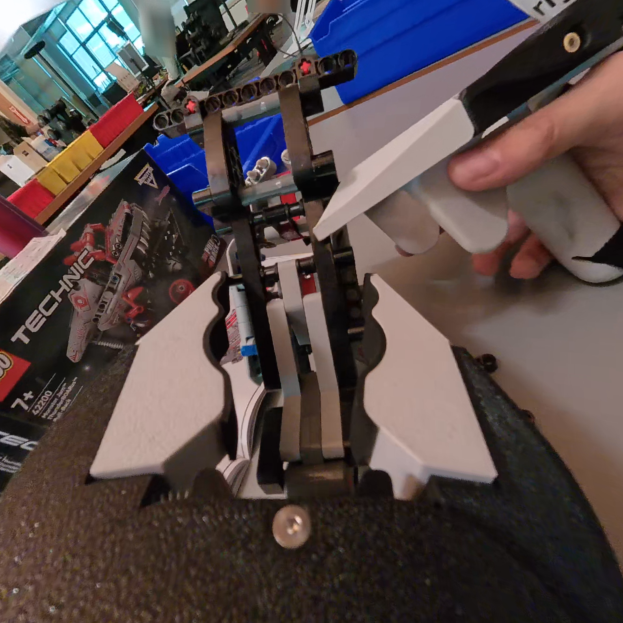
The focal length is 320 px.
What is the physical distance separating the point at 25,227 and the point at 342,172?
42.3cm

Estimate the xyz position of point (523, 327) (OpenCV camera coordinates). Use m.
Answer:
(0.117, 0.009, 0.184)

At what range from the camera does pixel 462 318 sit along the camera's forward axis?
203 millimetres

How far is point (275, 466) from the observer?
0.381ft

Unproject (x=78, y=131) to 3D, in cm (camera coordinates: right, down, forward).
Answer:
(-145.5, -112.5, 188.3)

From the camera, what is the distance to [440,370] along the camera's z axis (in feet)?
0.284

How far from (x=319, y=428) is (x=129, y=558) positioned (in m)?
0.078

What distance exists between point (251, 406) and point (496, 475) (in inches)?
6.83

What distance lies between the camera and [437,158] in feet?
0.373

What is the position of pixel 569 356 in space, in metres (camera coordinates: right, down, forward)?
(0.127, 0.022, 0.166)

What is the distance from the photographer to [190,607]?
42 mm

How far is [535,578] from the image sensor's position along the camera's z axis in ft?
0.165

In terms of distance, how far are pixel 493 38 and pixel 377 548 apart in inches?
21.68

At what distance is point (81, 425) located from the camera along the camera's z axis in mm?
67

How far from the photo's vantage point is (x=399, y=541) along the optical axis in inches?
1.96

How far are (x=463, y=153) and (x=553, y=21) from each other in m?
0.048

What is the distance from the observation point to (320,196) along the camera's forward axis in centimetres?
12.9

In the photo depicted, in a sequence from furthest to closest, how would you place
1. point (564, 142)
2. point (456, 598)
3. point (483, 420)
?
point (564, 142) → point (483, 420) → point (456, 598)

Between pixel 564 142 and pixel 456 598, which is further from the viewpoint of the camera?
pixel 564 142

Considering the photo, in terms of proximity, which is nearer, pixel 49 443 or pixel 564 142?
pixel 49 443

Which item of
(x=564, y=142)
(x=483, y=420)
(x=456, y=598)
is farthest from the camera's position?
(x=564, y=142)

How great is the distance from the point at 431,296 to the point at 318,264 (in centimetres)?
12.3
